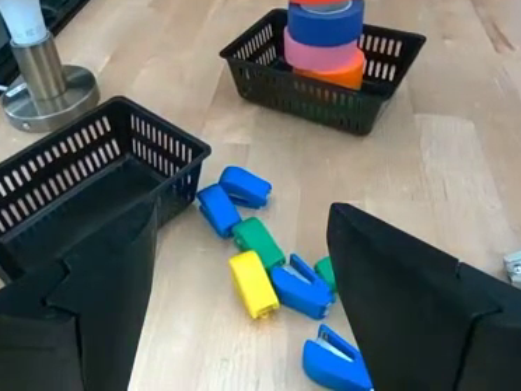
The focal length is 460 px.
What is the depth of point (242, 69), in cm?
41.9
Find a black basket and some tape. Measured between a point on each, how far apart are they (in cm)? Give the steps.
Black basket: pixel (336, 105), depth ≈ 38.3 cm
Tape: pixel (324, 25), depth ≈ 36.3 cm
Difference across the image ≈ 6.4 cm
Depth difference = 38.3 − 36.3 = 2.0 cm
Total distance = √(difference across the image² + depth difference²) = √(6.4² + 2.0²) = 6.7 cm
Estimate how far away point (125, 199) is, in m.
0.370
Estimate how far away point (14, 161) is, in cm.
33.7
